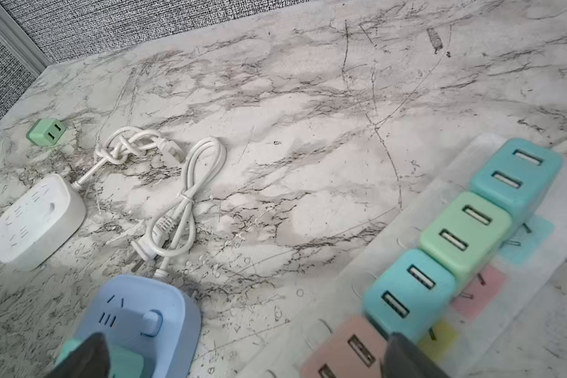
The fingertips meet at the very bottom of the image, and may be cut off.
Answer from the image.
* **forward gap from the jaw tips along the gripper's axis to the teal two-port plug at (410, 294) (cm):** 4.6
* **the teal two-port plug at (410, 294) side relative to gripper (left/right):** right
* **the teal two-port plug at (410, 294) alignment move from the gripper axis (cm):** right 7.5, down 2.4
